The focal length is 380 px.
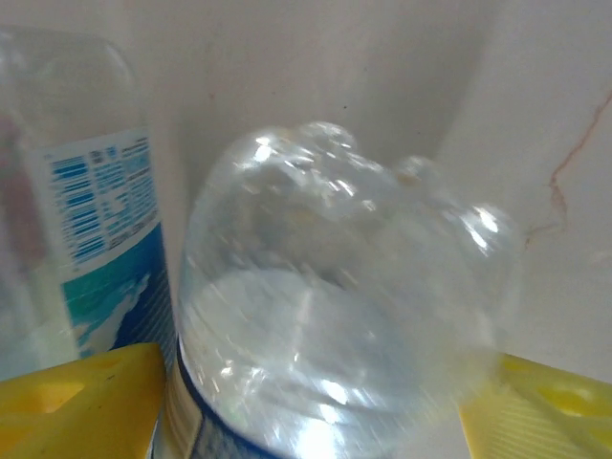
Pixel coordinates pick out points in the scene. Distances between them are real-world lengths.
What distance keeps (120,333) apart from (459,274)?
9.2 centimetres

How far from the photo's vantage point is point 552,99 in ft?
0.280

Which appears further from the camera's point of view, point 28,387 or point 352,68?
point 352,68

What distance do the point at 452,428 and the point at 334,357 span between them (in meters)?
0.056

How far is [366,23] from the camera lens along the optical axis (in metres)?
0.089

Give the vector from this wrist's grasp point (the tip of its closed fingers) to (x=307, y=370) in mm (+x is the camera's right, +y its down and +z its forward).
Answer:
(0, 6, 11)

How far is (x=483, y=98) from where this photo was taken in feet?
0.291

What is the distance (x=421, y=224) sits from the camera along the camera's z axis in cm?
10.2

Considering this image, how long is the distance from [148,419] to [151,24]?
0.102 metres

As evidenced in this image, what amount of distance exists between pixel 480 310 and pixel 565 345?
0.026 m

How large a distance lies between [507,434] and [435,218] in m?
0.052

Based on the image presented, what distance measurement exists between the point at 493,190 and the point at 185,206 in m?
0.090

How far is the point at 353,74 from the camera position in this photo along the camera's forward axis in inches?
3.70

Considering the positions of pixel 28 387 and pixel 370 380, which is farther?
pixel 370 380

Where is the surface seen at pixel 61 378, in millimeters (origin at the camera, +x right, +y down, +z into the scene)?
(-48, 29, 73)

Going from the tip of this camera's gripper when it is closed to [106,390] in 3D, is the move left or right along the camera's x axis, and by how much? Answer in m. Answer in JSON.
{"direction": "left", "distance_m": 0.038}

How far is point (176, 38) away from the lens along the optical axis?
4.00 inches

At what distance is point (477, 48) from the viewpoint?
8.6 centimetres

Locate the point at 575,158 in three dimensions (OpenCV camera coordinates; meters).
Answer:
(0.065, -0.017, 0.088)

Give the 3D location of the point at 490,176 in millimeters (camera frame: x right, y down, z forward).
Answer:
(47, -13, 94)

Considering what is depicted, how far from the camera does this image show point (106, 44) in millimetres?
106

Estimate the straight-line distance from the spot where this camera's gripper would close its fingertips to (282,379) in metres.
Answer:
0.017

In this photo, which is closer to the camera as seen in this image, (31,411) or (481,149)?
(31,411)

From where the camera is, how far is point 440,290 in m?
0.104

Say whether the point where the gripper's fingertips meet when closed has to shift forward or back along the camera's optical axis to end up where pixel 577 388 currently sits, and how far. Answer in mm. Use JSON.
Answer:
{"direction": "back", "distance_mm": 23}
